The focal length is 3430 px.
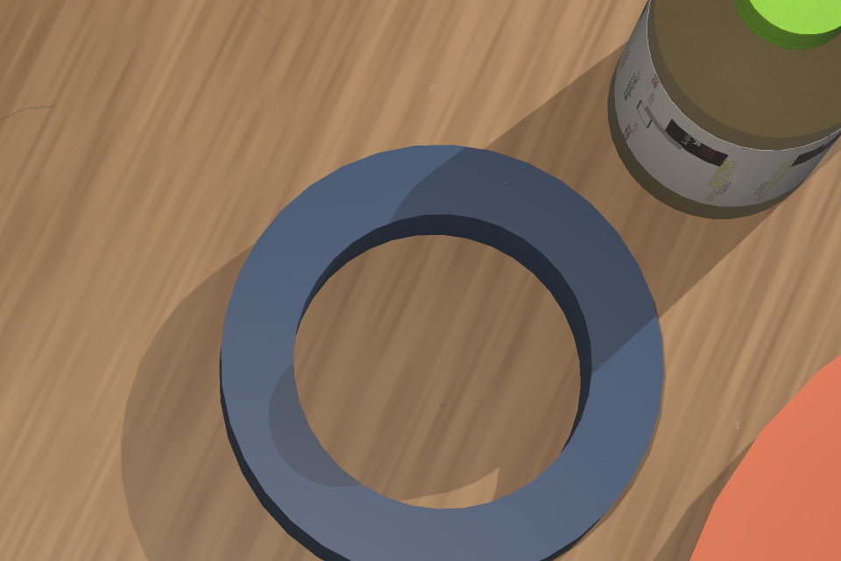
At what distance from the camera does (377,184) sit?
0.878m

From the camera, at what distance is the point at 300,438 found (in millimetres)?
863

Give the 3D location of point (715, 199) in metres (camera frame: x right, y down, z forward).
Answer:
(0.076, -0.021, 0.887)

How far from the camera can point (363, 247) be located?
891 millimetres

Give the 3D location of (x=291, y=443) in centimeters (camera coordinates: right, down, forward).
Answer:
(-3.2, 4.1, 86.3)

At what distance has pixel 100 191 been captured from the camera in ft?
2.943

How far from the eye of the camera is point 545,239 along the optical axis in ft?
2.883

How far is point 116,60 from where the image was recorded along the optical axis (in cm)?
90.5

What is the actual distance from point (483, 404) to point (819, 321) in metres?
0.092

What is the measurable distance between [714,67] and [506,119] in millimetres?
106

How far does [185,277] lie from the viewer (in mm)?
894

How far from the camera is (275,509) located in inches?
34.17

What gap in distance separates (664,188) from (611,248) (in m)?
0.027

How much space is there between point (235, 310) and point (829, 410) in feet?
0.507

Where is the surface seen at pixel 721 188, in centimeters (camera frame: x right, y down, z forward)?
(7.7, -2.4, 87.5)

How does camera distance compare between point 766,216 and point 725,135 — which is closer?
point 725,135

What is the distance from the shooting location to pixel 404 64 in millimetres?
910

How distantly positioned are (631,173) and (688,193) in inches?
0.95

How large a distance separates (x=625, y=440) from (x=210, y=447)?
0.107m
